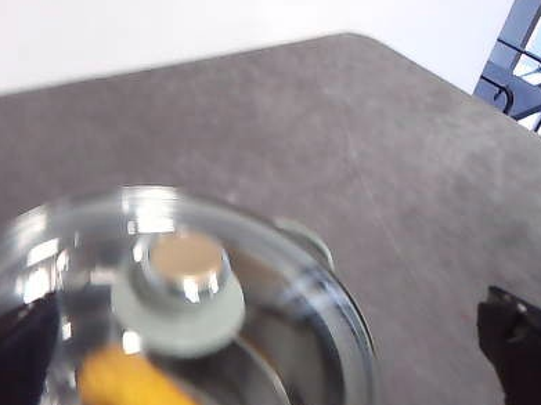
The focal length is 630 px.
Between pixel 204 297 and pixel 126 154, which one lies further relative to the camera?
pixel 126 154

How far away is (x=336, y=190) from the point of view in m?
0.742

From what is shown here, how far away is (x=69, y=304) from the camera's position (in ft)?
1.308

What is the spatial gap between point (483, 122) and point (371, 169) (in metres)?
0.279

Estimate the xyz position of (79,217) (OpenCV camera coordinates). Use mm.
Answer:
(-123, 10, 407)

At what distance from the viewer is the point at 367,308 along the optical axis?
1.971 ft

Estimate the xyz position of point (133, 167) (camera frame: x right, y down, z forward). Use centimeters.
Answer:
(-15.1, -3.8, 69.2)

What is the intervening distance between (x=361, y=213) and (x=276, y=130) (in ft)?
0.578

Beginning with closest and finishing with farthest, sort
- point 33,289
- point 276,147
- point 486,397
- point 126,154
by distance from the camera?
point 486,397, point 33,289, point 126,154, point 276,147

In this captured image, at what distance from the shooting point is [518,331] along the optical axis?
0.323 feet

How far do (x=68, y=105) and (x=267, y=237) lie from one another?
427 mm

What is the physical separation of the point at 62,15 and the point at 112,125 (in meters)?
0.145

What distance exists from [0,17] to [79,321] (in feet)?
1.479

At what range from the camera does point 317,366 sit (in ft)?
1.331

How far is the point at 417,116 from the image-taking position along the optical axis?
3.077ft

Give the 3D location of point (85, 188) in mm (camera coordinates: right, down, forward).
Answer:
(-191, -14, 647)

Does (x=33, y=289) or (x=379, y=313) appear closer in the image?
(x=33, y=289)

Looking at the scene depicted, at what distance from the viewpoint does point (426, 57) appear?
56.27 inches

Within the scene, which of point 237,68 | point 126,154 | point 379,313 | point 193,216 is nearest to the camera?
point 193,216

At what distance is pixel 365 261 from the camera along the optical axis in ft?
2.140

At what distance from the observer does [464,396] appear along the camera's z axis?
0.104 meters

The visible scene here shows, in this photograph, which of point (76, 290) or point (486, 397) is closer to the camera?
point (486, 397)

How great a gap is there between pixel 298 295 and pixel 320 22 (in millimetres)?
765
